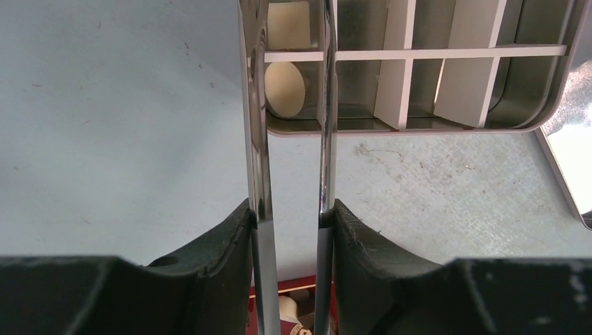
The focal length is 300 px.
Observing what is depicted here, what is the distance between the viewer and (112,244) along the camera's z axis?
274 millimetres

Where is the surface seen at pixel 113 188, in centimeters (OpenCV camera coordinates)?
(-15.8, 1.8, 25.4)

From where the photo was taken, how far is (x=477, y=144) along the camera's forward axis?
0.24 meters

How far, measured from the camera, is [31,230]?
26.8 centimetres

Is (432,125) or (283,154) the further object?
(283,154)

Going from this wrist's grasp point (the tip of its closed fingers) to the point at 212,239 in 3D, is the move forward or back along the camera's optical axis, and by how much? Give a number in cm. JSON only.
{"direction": "back", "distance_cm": 5.7}

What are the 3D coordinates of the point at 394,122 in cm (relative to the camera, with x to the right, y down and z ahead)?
(6.0, -2.9, 18.8)

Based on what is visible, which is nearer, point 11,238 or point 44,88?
point 44,88

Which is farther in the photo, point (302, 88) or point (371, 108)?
point (371, 108)

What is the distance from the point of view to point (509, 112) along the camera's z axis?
0.20 m

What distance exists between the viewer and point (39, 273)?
0.03 meters

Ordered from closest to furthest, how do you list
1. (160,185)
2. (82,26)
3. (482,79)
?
(482,79) → (82,26) → (160,185)

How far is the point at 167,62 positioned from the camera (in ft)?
0.72

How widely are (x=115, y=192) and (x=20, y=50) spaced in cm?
12.1

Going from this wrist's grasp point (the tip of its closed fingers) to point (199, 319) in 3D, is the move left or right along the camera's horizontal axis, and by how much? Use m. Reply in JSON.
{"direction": "left", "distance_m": 0.017}

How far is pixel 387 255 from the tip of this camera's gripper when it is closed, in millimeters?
76

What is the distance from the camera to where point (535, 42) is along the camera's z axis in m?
0.19

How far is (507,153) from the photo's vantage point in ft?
0.80

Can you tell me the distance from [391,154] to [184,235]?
0.20m

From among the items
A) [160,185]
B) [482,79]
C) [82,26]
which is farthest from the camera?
[160,185]

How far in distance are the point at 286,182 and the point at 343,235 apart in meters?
0.16

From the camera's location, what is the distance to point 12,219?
0.26 meters

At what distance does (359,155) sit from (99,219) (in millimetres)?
234

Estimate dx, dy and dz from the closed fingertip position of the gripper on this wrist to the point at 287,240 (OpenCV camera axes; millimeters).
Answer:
(-7, 48, 123)

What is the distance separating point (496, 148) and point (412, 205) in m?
0.08

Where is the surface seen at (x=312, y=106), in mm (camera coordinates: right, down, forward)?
(10, -46, 222)
